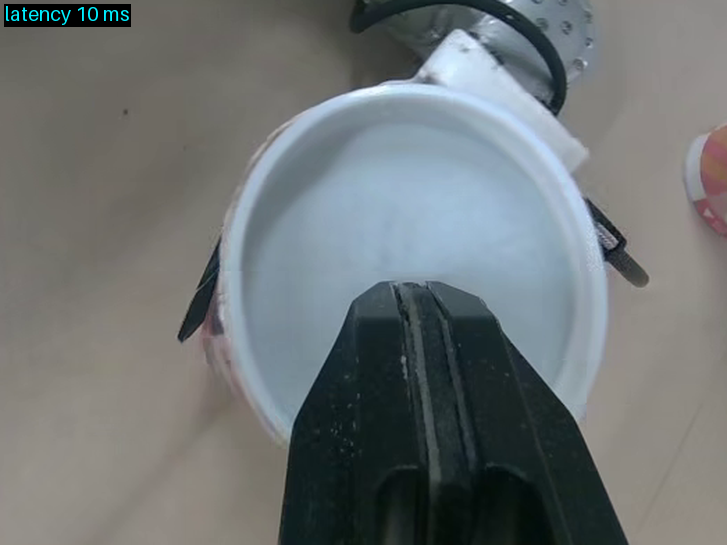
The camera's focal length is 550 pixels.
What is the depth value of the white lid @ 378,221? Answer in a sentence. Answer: The z-distance from the camera to the white lid @ 378,221 is 0.105 m.
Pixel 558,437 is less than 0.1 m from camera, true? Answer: yes
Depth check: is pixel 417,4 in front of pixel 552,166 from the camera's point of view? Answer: no
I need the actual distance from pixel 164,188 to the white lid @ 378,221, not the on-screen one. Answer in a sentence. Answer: Measured point to point, pixel 164,188 and the white lid @ 378,221 are 0.134 m apart.
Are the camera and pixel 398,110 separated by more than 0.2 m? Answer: no
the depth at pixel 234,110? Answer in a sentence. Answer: Pixel 234,110 sits 0.220 m from the camera.
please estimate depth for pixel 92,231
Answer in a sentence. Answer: Along the camera's viewing axis, pixel 92,231 is 0.202 m out.
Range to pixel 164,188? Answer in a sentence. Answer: From the look of it, pixel 164,188 is 0.210 m from the camera.
